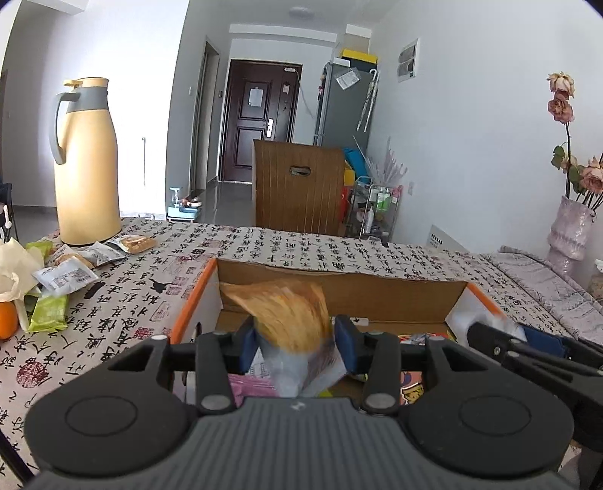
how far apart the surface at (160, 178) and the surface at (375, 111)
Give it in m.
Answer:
2.290 meters
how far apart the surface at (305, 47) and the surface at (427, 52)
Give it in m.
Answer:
3.072 meters
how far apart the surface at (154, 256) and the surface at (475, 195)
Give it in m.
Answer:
1.332 meters
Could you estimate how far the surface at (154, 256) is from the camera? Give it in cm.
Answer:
42.9 centimeters
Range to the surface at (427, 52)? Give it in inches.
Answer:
58.2 inches
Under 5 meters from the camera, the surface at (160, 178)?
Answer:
Yep
